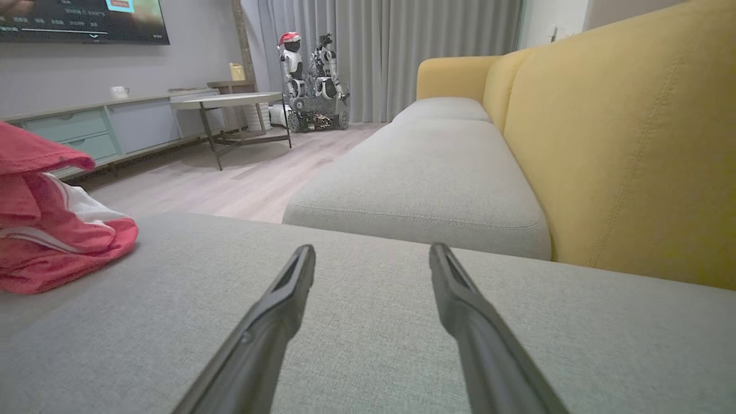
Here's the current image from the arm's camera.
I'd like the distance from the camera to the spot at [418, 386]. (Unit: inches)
7.9 inches

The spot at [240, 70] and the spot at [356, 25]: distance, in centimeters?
144.8 centimeters

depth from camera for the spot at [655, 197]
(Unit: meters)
0.368 meters

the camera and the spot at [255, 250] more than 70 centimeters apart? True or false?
false

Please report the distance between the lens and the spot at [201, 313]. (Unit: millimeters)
273 millimeters

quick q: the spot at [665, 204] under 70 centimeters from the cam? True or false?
true

